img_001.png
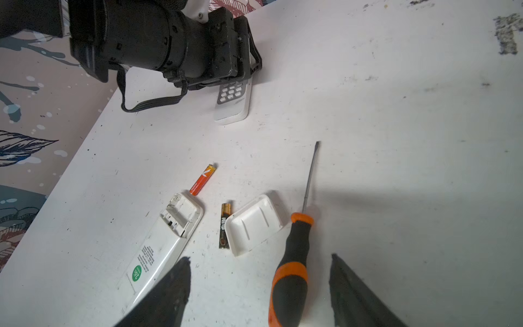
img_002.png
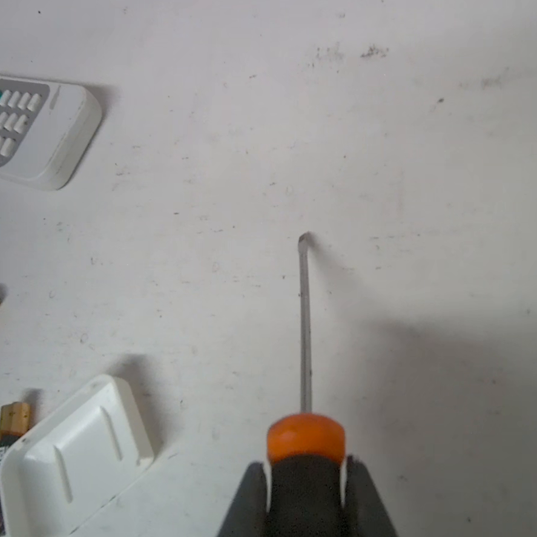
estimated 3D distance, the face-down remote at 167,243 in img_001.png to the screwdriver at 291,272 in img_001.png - 0.144 m
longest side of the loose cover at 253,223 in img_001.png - 0.055 m
